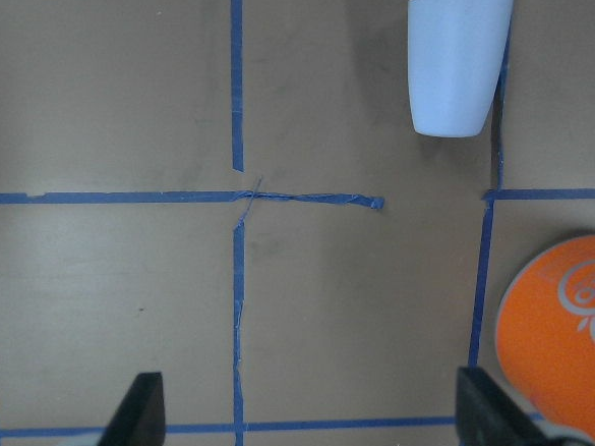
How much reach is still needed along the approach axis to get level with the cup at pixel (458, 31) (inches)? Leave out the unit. 8.1
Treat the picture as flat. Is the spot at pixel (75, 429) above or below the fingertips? below
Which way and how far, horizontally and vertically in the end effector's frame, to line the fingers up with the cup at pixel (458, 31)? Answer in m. right 0.123, up 0.169
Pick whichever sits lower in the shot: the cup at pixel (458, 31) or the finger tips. the finger tips
